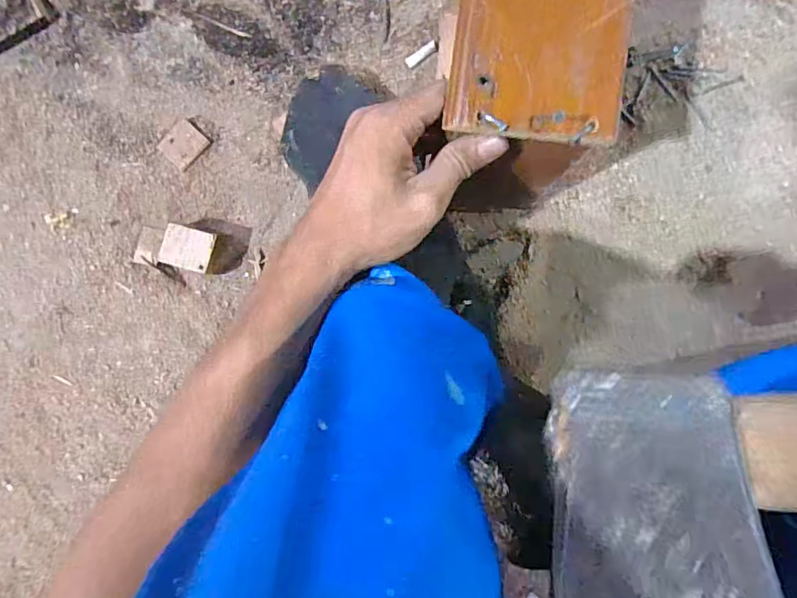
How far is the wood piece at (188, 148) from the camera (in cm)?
46.9
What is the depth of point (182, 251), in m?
0.430
